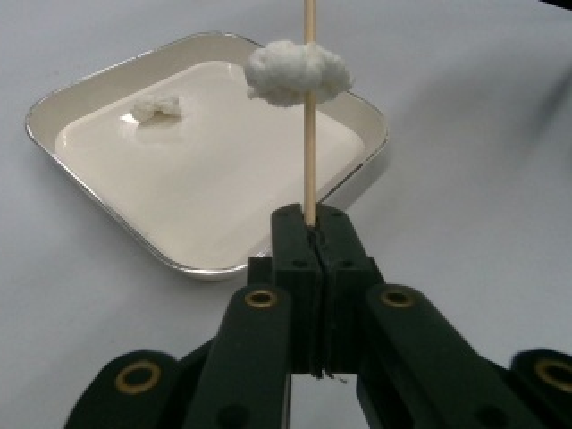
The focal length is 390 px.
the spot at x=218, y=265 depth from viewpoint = 6.6 inches
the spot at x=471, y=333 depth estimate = 6.4 inches
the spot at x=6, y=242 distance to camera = 6.4 inches
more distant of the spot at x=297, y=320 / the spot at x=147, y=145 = the spot at x=147, y=145
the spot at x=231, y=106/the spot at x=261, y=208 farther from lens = the spot at x=231, y=106
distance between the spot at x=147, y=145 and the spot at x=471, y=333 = 7.1 inches
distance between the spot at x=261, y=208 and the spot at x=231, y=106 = 3.2 inches
